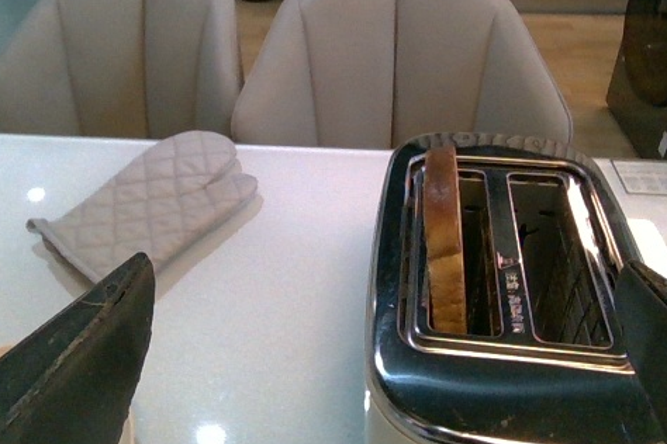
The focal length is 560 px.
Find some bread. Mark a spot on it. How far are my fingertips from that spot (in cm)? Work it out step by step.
Where the fingertips would meet: at (381, 276), depth: about 10.0 cm
Bread: at (442, 218), depth: about 30.6 cm
Ahead = object depth - fingertip depth = 30.6 - 10.0 = 20.6 cm
Right of the fingertips: about 4.9 cm
Down from the fingertips: about 1.4 cm
Total distance = sqrt(ahead^2 + right^2 + down^2) = sqrt(20.6^2 + 4.9^2 + 1.4^2) = 21.2 cm
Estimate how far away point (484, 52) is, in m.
0.872
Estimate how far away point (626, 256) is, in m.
0.324
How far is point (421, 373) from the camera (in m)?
0.263
